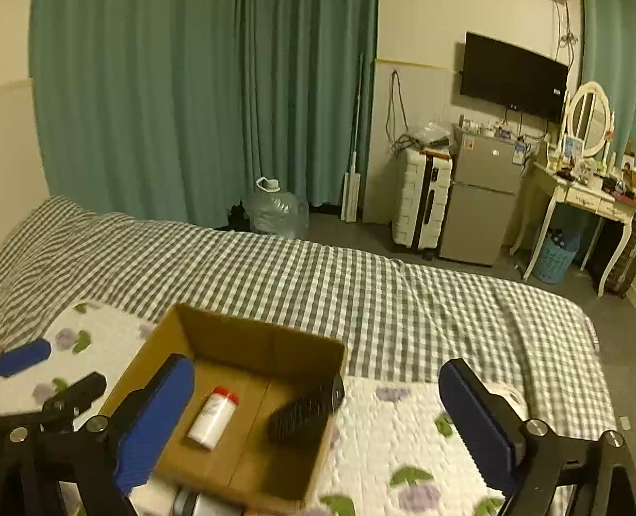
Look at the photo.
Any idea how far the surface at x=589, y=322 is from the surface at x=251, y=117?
2.261 m
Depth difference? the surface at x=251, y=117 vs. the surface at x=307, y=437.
1.821 m
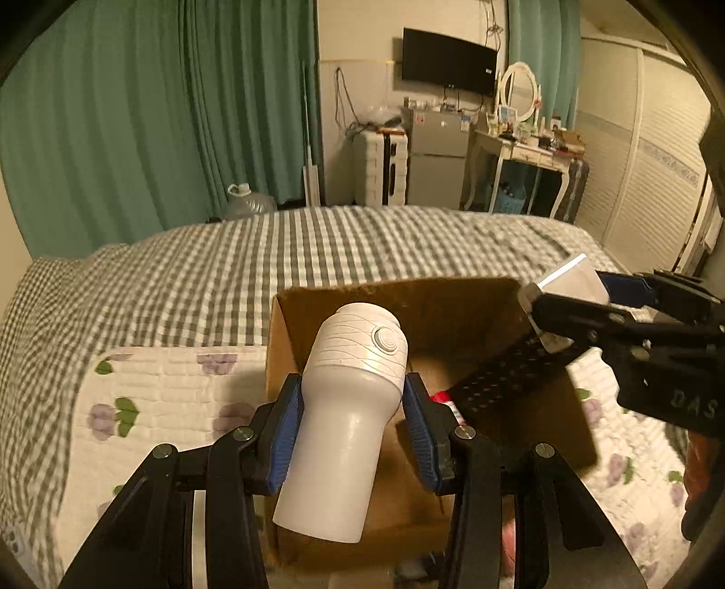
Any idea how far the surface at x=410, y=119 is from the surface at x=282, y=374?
1.721 m
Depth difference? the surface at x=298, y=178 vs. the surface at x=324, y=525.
1.880 m
